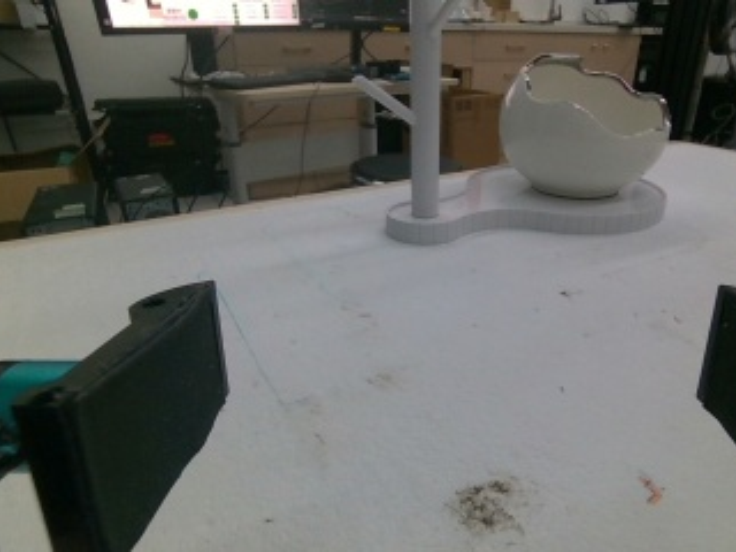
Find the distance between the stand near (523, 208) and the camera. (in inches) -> ~14.7 inches
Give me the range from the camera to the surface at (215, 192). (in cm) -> ~250.6 centimeters
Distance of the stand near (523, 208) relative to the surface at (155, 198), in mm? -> ~1432 millimeters
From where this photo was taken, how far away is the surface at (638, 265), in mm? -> ~310 millimeters
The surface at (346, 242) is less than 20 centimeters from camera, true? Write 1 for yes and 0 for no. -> 0
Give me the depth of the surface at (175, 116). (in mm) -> ~2336 millimeters
